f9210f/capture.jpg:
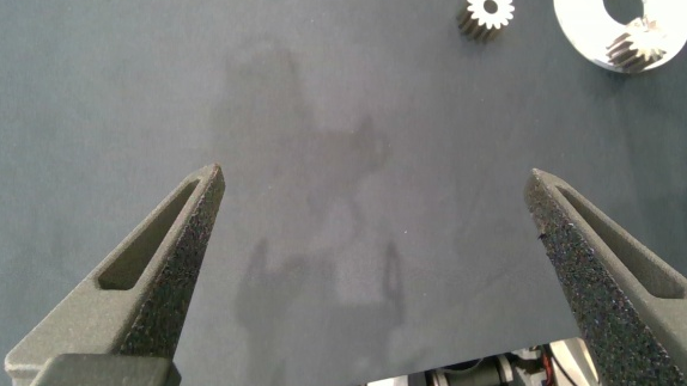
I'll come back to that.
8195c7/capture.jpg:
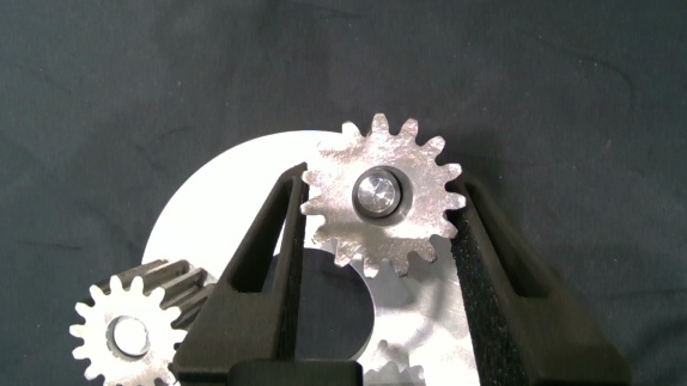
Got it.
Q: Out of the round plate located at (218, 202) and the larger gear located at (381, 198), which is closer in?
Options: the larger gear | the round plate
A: the larger gear
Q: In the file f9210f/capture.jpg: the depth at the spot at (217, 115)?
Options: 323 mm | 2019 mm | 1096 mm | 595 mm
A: 323 mm
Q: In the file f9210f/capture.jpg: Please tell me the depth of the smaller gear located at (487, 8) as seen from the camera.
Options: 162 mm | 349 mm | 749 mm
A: 349 mm
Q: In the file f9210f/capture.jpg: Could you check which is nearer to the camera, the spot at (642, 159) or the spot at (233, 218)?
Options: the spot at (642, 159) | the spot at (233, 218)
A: the spot at (233, 218)
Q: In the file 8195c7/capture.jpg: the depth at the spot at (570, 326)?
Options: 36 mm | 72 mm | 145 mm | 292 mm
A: 72 mm
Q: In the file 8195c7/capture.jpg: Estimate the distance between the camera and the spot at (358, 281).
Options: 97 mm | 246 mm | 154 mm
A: 154 mm
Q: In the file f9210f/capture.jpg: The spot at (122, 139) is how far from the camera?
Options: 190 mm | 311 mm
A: 311 mm
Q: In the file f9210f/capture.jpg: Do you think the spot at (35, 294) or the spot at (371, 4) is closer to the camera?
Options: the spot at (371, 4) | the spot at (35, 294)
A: the spot at (35, 294)
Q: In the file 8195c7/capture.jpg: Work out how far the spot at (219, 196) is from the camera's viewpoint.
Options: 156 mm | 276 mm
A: 156 mm
